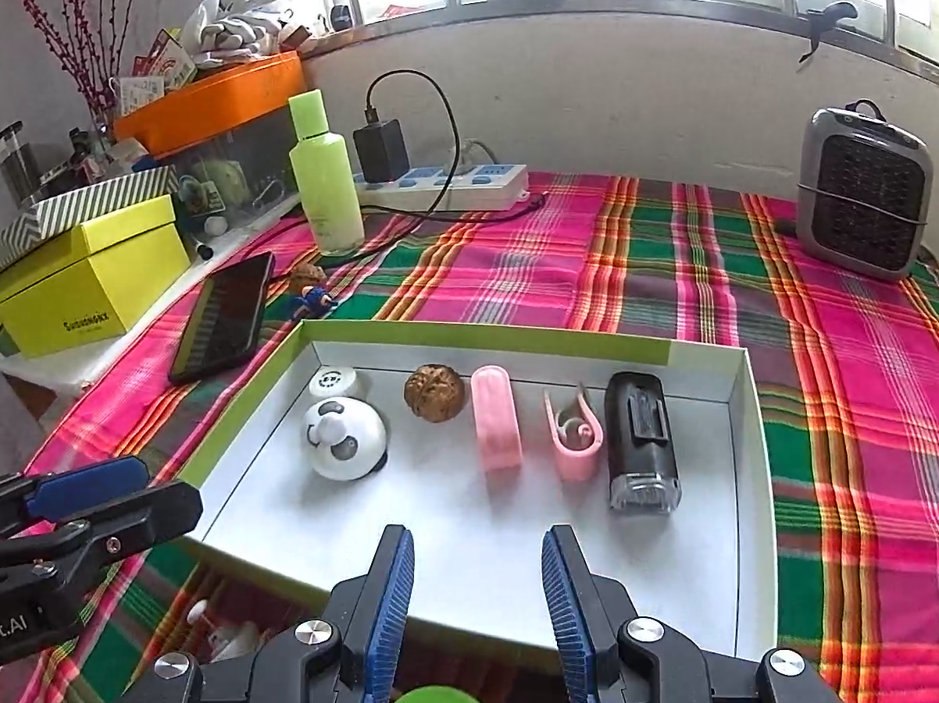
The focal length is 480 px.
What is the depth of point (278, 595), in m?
0.173
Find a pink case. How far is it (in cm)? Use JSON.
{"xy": [497, 420], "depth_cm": 20.3}
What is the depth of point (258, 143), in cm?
51.8
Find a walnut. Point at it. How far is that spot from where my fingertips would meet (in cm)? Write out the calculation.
Where the fingertips would meet: pixel (476, 552), depth ≈ 12.9 cm
Walnut: pixel (434, 392), depth ≈ 22.4 cm
Forward = object depth - fingertip depth = 22.4 - 12.9 = 9.5 cm
Right of the fingertips ≈ -1.9 cm
Down from the fingertips ≈ -4.9 cm
Total distance = sqrt(forward^2 + right^2 + down^2) = sqrt(9.5^2 + (-1.9)^2 + (-4.9)^2) = 10.9 cm
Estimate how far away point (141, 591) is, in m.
0.191
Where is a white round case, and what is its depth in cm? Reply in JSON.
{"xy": [333, 385], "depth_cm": 24.2}
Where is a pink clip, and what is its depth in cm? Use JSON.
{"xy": [575, 435], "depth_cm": 20.5}
